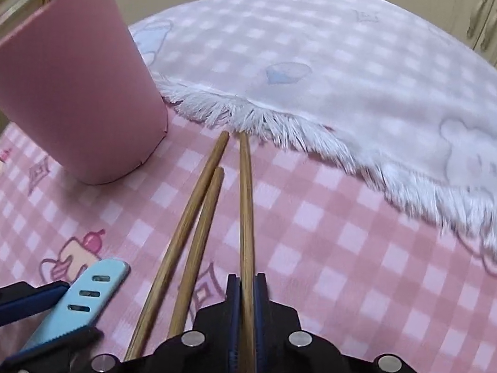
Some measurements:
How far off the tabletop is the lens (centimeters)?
around 13.1 centimetres
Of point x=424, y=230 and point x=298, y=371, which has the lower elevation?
point x=424, y=230
